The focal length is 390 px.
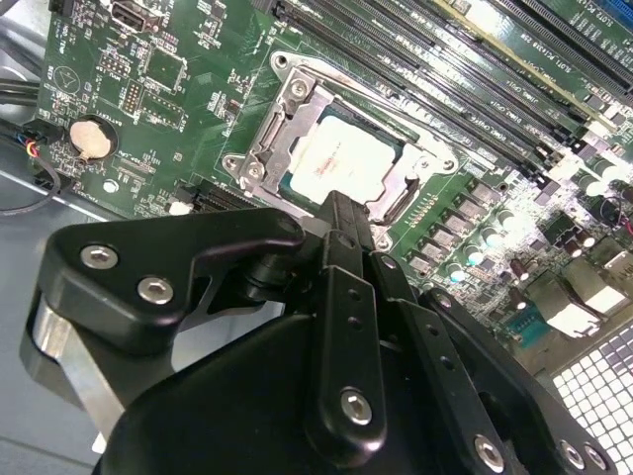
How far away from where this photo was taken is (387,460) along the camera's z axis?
6.6cm

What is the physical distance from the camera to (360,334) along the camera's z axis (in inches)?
3.24

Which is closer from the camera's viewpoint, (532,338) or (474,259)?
(474,259)

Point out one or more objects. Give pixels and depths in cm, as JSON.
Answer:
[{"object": "motherboard", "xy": [169, 110], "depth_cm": 19.1}, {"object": "cpu", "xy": [341, 159], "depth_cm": 19.1}]

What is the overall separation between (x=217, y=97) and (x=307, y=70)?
0.04 m

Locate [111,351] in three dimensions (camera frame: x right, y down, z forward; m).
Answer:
(-0.036, 0.021, 0.069)

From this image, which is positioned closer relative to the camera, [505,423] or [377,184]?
[505,423]

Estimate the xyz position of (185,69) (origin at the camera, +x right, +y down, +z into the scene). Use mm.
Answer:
(-60, -76, 180)

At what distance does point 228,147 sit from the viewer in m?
0.20

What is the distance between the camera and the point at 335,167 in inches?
7.59

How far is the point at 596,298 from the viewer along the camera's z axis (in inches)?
7.94

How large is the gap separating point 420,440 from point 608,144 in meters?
0.19

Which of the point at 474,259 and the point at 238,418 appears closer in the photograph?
the point at 238,418

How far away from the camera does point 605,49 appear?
166mm

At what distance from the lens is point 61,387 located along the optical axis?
7.9 cm

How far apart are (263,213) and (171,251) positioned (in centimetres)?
3.7

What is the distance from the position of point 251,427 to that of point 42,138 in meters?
0.19

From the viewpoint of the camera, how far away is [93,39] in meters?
0.17
